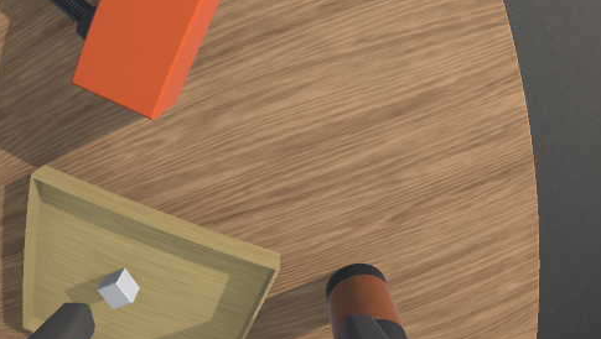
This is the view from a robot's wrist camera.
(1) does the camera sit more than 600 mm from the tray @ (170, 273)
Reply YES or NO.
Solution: NO
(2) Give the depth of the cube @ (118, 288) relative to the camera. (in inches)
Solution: 10.6 in
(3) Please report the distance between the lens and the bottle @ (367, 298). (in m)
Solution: 0.258 m
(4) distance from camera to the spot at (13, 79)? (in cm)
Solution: 23.5 cm
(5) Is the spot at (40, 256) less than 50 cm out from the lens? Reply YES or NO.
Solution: YES
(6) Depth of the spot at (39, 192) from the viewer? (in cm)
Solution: 25.8 cm
